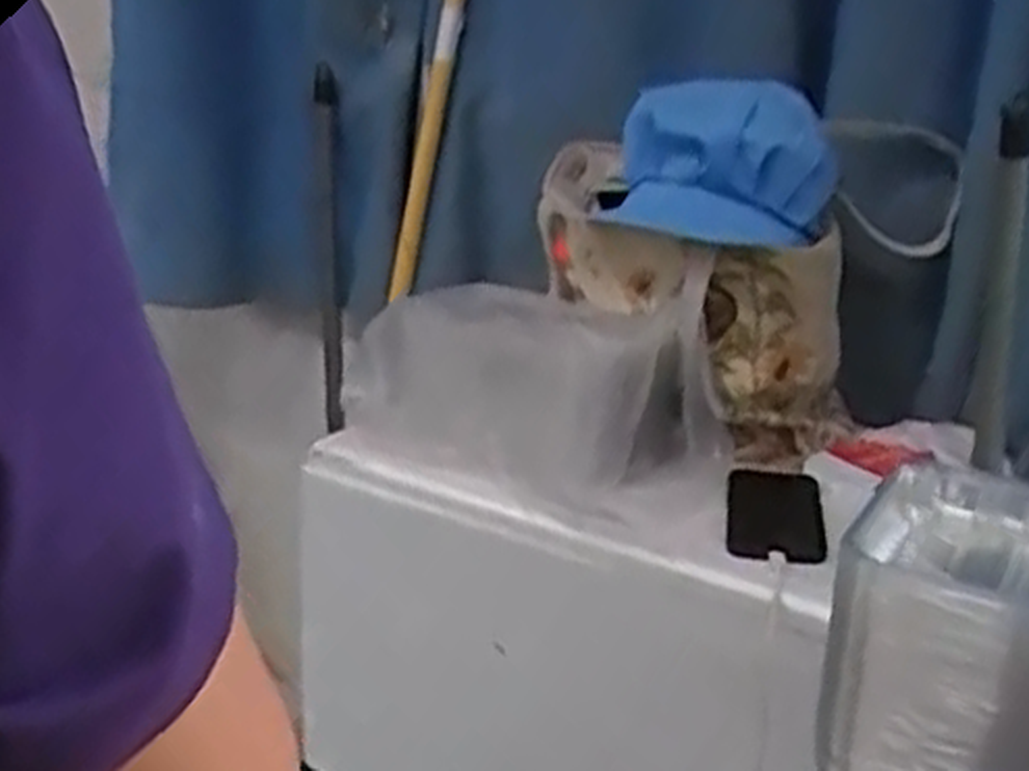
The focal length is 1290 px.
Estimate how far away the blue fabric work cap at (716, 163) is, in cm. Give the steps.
Edges: (621, 163), (837, 163)
Physical span ≈ 15.6 cm
Span in pixels = 837 − 621 = 216 px
Depth = focal length × physical span / span in pixels = 1290 × 15.6 / 216 = 93.2 cm
